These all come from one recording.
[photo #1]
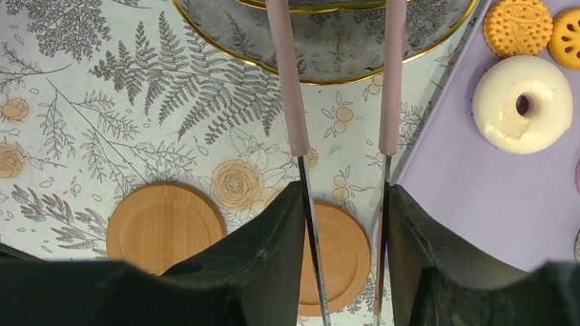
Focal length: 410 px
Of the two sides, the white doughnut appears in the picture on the right.
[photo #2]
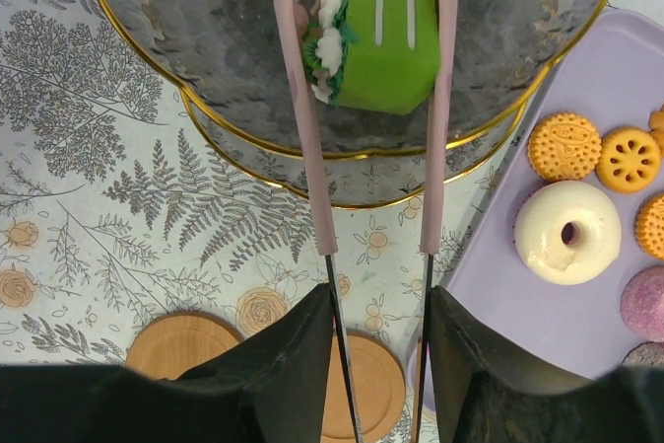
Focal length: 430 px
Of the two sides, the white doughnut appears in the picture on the right.
